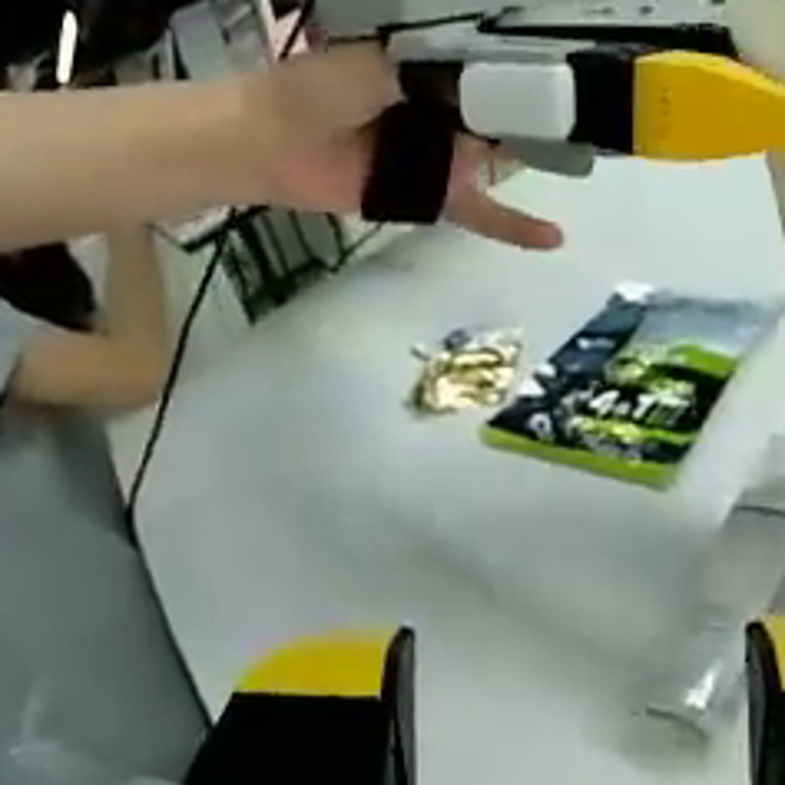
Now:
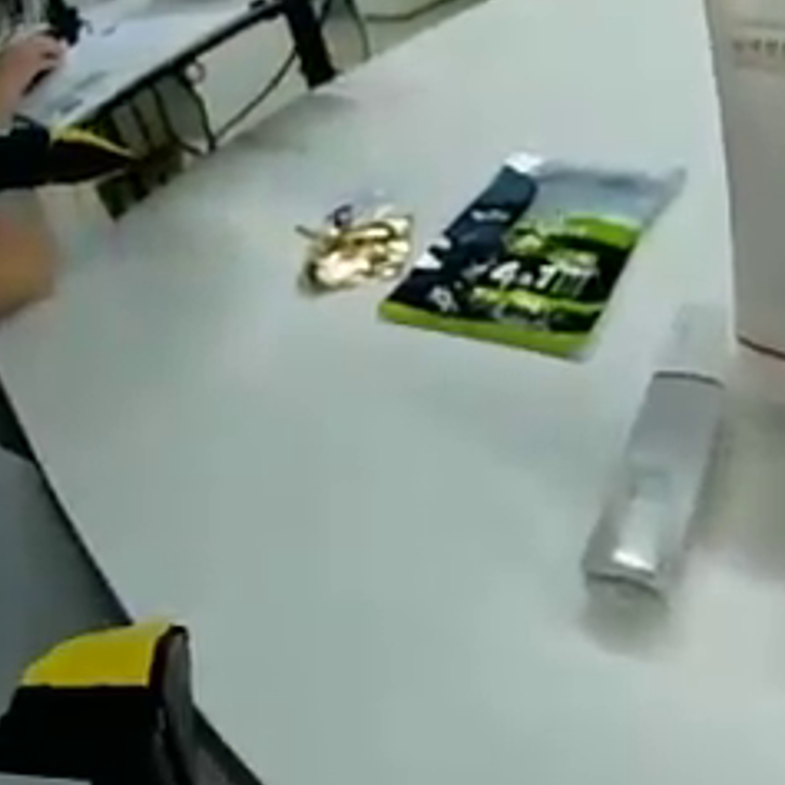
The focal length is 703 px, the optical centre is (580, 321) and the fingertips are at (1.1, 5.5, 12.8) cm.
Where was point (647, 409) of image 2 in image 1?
[720, 542]
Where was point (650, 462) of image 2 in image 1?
[716, 598]
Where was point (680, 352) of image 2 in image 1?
[764, 484]
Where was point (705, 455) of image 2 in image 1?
[773, 592]
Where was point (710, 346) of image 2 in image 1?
out of view
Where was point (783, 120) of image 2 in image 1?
out of view
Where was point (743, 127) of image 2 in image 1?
out of view
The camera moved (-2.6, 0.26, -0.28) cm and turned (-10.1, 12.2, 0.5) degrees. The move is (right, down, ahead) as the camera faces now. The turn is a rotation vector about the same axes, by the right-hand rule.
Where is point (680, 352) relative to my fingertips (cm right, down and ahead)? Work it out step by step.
In image 1: (764, 484)
Lens distortion: small
Corrected for the turn = (764, 484) rotated by (10.1, -12.2, -0.5) degrees = (608, 353)
Shift in x = 608 − 680 = -72 px
Pixels from centre = 608 − 580 = 28 px
Depth = (focal length × move right − pixels from centre × move ahead) / shift = (703 × (-2.6) − 28 × (-0.28)) / (-72) = (-1827.8 − (-7.84)) / (-72) = -1819.96 / (-72) = 25.3 cm
Right of the camera = (x − centre x) × depth / focal length = (680 − 580) × 25.3 / 703 = 3.6 cm
Down from the camera = (y − centre y) × depth / focal length = (352 − 321) × 25.3 / 703 = 1.1 cm
From the fingertips = (right, down, depth) − fingertips = (3.6, 1.1, 25.3) − (1.1, 5.5, 12.8) = (2.5, -4.4, 12.5) cm
Would closing now pinch that exact spot? no
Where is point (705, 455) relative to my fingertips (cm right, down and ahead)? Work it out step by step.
In image 1: (773, 592)
Lens distortion: too large to triangulate
Depth ≈ 22.8 cm
Right of the camera ≈ 4.2 cm
Down from the camera ≈ 4.4 cm
From the fingertips = (right, down, depth) − fingertips = (4.2, 4.4, 22.8) − (1.1, 5.5, 12.8) = (3.1, -1.1, 10.0) cm
Would closing now pinch that exact spot? no
